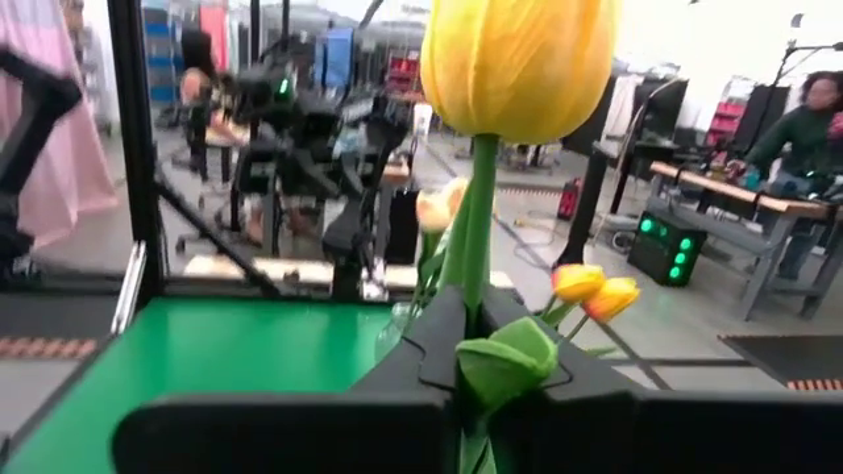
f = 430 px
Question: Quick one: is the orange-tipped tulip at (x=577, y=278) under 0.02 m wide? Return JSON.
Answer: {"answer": false}

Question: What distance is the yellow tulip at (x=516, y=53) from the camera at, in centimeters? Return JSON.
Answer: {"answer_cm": 8.4}

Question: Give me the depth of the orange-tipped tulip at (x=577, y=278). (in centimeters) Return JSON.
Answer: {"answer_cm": 36.1}

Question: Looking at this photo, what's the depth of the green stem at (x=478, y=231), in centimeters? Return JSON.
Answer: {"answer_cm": 9.6}

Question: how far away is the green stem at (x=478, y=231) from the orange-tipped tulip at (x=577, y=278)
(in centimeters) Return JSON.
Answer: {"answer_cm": 29.3}

